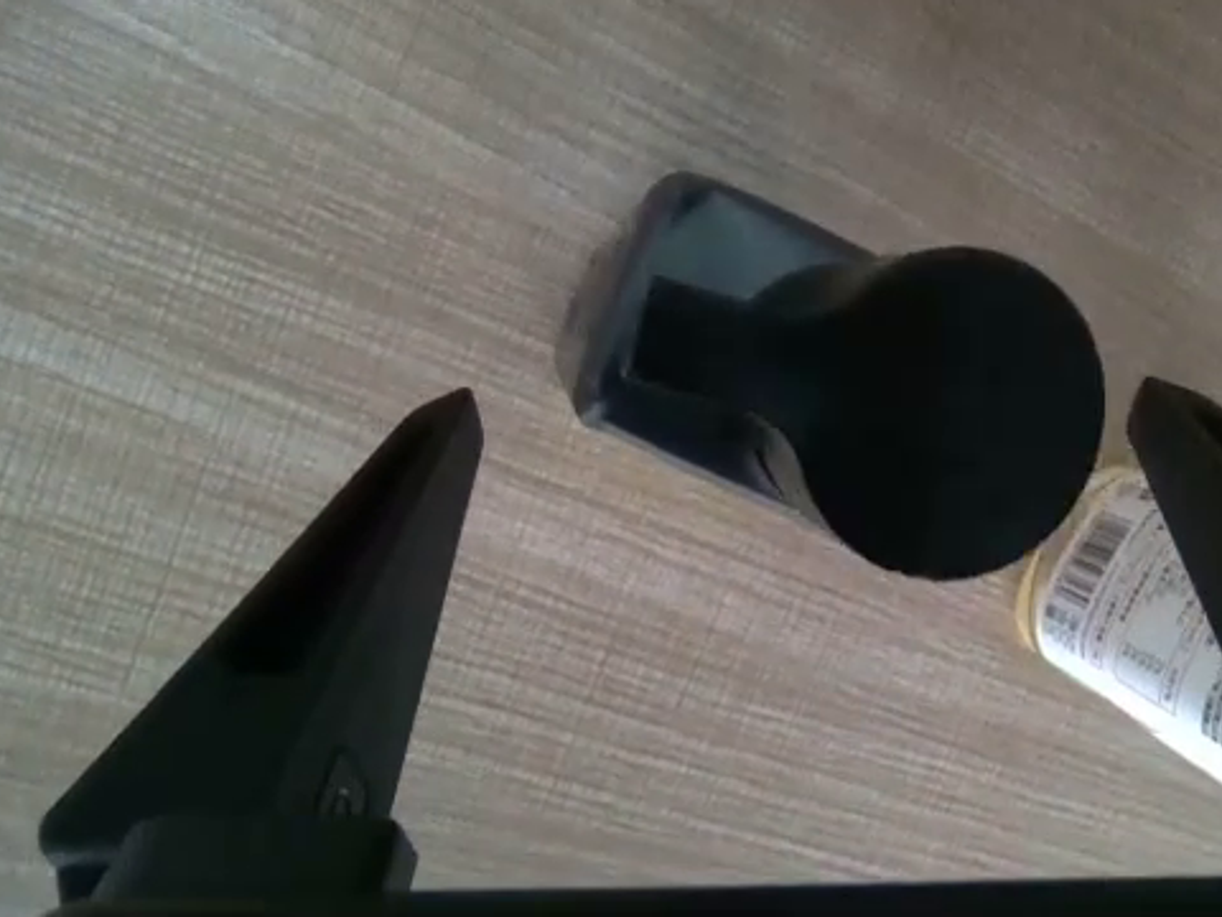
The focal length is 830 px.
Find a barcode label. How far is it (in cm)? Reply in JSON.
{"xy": [1080, 576], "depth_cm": 21.4}
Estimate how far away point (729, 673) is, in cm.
21.4
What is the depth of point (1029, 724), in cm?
23.9
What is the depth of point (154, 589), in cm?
17.8
